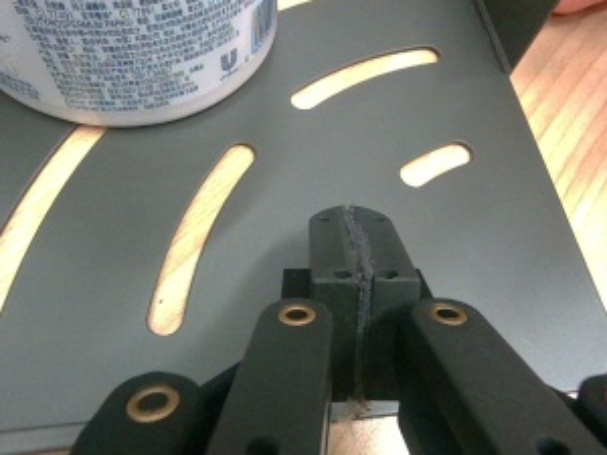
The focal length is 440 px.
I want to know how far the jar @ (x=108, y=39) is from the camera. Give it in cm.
9.6 cm
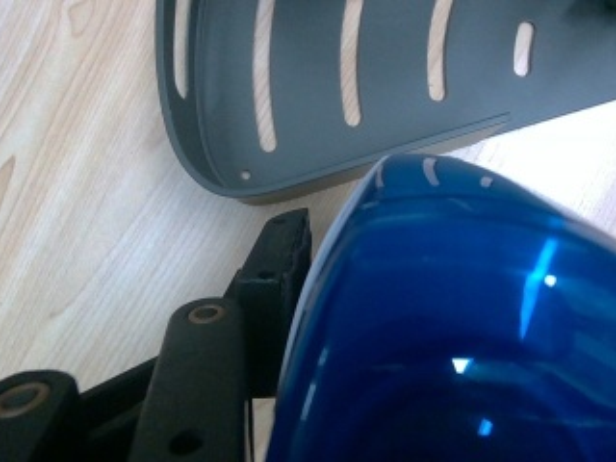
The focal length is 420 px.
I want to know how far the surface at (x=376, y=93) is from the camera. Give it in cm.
19.0 cm
